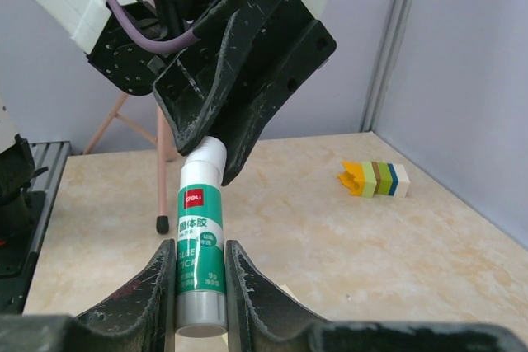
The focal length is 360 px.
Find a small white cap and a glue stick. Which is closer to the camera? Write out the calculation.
Small white cap: at (210, 152), depth ≈ 16.7 cm
Glue stick: at (200, 282), depth ≈ 12.7 cm
Comparison: 12.7 < 16.7
Answer: glue stick
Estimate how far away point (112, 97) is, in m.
0.758
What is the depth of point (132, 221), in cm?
56.9
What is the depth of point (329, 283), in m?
0.465
